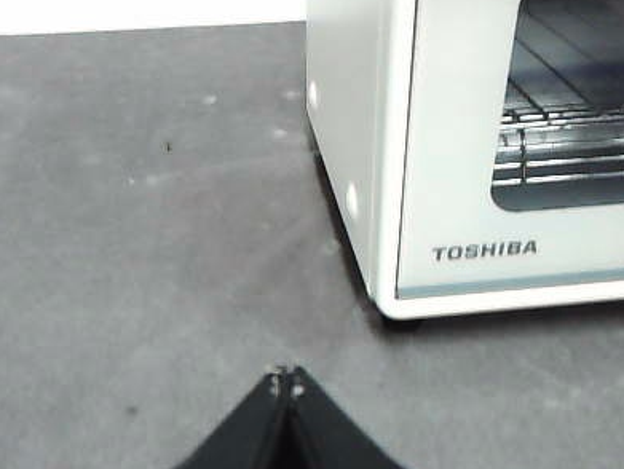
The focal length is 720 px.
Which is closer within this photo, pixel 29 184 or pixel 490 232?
pixel 490 232

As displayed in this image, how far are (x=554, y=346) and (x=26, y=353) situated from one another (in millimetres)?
227

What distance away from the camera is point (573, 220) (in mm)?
279

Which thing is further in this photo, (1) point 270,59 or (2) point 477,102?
(1) point 270,59

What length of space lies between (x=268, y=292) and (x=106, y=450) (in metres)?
0.110

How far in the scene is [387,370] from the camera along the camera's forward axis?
0.300 metres

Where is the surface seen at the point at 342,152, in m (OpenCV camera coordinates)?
(0.014, -0.037, 0.326)

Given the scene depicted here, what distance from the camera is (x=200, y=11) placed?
0.710 metres

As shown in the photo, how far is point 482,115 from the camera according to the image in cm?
24.7

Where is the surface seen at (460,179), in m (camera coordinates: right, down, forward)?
(0.053, -0.020, 0.259)

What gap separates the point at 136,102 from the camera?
54.8cm

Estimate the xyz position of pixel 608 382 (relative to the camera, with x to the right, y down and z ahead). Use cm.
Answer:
(11.8, 5.9, 29.4)

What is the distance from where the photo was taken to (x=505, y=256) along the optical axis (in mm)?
282

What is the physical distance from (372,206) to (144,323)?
123 millimetres

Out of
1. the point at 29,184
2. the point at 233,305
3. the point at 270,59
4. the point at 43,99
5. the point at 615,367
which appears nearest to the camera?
the point at 615,367

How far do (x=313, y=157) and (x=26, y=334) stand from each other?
21.6 centimetres

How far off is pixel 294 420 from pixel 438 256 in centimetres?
17.8

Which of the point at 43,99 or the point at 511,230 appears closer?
the point at 511,230

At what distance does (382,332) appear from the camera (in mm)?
319

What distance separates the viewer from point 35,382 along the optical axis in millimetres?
296

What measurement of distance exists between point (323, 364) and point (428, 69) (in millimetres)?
132

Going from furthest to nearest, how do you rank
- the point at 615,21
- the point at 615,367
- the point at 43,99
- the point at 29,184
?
the point at 43,99
the point at 29,184
the point at 615,367
the point at 615,21

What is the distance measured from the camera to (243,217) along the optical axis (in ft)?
1.322
